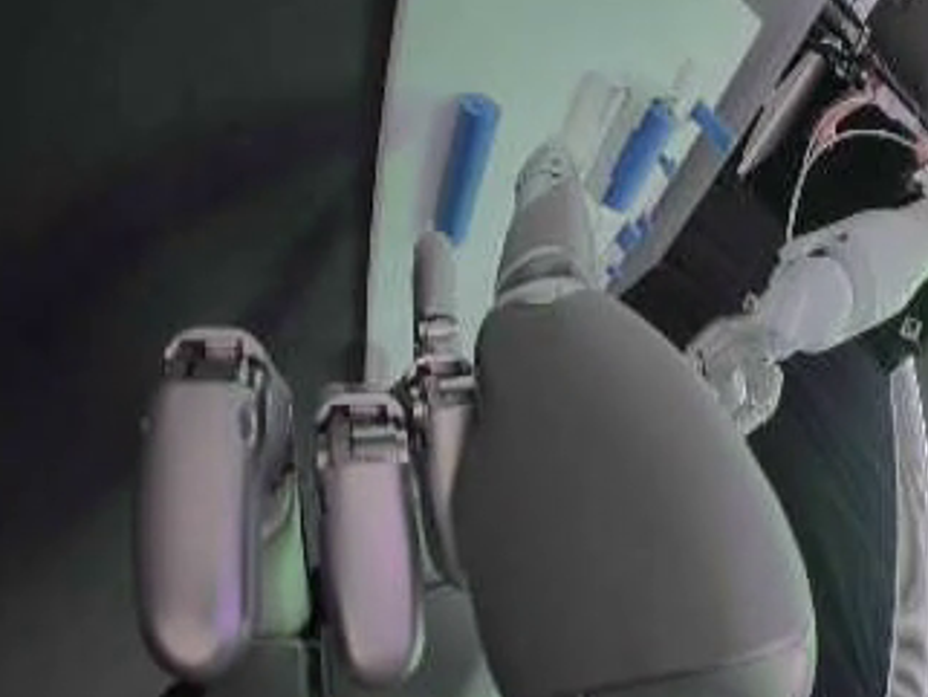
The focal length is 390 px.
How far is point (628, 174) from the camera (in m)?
0.228
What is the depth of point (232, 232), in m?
0.096
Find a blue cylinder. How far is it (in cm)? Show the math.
Position in the image: (646, 143)
Edges: (610, 209), (667, 105)
Apparent span = sqrt((667 - 610)^2 + (209 - 105)^2) = 119 px
Actual span: about 6.6 cm
Depth = focal length * actual span / apparent span = 390 * 6.6 / 119 = 21.6 cm
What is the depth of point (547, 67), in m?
0.147
